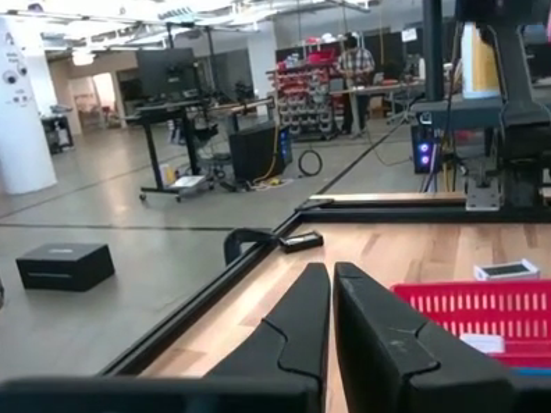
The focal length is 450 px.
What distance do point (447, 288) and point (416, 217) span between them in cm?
33.8

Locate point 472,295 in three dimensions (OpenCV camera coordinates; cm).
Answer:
(17.8, 8.0, 40.0)

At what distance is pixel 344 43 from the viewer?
4.957 m

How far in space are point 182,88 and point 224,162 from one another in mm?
1018

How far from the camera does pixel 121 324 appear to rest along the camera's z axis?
226.5cm

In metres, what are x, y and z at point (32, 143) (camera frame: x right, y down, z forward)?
(-2.736, -0.708, 5.144)

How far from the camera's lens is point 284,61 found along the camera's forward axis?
511.3cm

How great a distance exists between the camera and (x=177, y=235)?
345.8 cm

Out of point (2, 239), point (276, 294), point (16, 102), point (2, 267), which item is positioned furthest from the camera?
point (16, 102)

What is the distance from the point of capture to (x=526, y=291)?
1.280ft

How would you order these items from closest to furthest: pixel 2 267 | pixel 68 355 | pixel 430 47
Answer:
pixel 430 47, pixel 68 355, pixel 2 267

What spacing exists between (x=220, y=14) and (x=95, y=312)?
152.71 inches

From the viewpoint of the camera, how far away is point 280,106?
5.254 m

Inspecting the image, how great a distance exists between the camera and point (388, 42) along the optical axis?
5026mm

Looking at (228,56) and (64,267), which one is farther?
(228,56)

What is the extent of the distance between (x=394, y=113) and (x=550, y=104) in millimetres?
4686

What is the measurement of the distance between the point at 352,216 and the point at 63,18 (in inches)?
210.60

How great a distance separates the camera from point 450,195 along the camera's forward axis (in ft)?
2.559

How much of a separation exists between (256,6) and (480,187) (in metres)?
4.919

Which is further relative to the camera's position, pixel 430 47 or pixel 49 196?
pixel 49 196

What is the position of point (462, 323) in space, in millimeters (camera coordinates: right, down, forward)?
(170, 106, 403)

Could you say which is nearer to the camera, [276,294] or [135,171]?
[276,294]

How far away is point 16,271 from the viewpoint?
323.3 centimetres
